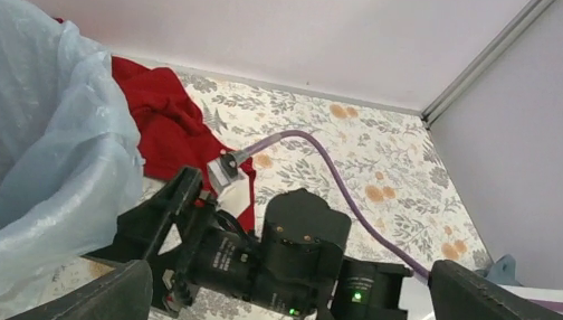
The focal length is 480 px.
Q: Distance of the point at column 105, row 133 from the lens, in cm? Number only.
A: 34.7
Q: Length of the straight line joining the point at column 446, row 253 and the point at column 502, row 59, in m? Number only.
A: 0.451
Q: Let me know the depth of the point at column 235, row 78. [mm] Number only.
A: 900
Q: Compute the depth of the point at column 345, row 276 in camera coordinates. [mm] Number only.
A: 414
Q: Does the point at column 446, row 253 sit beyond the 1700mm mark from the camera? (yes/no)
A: no
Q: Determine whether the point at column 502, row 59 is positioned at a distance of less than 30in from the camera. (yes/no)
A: no
